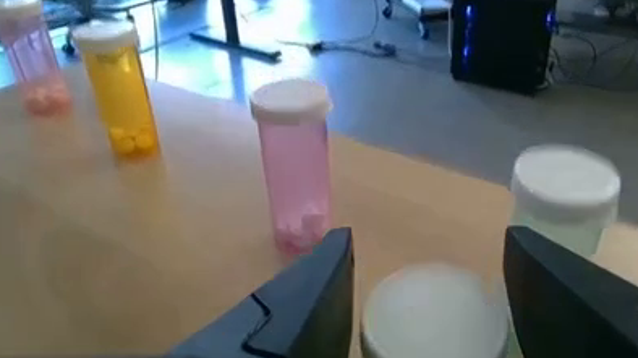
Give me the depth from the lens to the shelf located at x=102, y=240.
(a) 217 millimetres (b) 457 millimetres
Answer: (a) 217 millimetres
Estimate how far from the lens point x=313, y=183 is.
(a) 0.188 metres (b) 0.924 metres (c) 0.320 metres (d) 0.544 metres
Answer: (a) 0.188 metres
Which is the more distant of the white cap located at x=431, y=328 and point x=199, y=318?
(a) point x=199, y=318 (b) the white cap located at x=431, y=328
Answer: (a) point x=199, y=318
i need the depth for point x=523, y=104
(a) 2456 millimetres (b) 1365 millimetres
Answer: (a) 2456 millimetres
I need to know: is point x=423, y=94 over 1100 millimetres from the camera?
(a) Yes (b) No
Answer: (a) Yes
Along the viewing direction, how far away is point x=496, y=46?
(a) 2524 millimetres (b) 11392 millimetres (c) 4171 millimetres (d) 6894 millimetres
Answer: (a) 2524 millimetres
